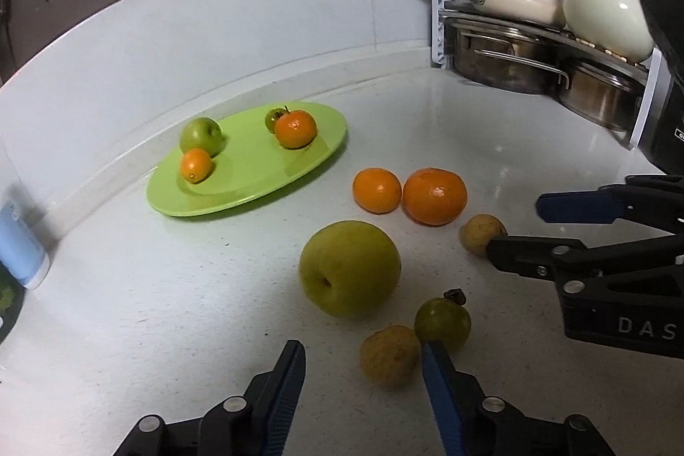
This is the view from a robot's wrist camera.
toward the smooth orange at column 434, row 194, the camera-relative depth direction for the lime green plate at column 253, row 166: closer
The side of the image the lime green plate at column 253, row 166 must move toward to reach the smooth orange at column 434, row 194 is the right.
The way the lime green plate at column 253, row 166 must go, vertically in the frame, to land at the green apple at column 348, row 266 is down.
